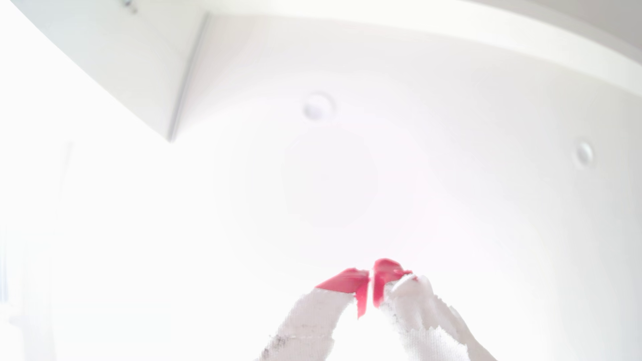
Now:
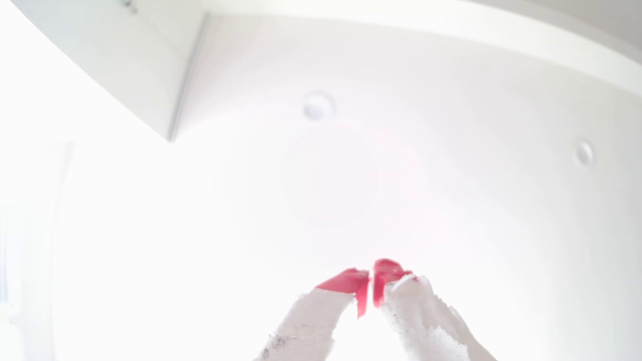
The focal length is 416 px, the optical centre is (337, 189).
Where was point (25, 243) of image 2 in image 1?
[25, 242]
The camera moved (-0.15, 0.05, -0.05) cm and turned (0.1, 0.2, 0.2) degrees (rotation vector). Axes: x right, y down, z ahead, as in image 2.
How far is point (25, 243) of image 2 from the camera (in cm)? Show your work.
Same point in image 1: (25, 242)
Lens distortion: too large to triangulate
Depth by eye ≈ 31.0 cm
